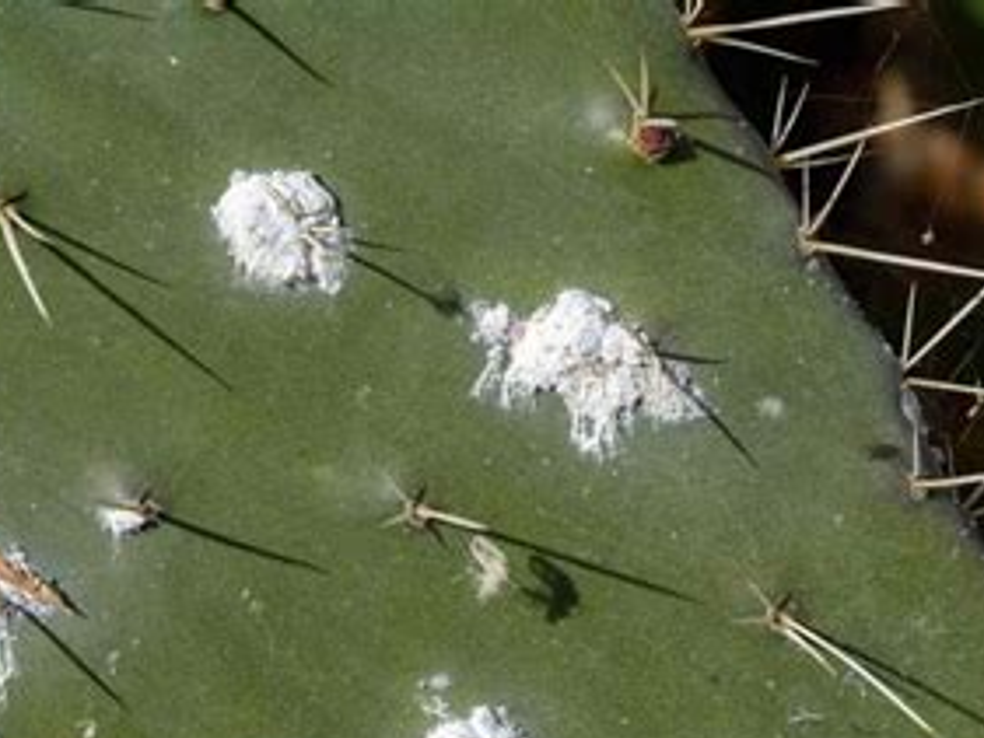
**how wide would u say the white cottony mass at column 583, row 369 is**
1.4 cm

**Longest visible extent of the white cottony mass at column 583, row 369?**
2.5 cm

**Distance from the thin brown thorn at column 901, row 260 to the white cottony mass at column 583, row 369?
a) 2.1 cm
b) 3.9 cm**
b

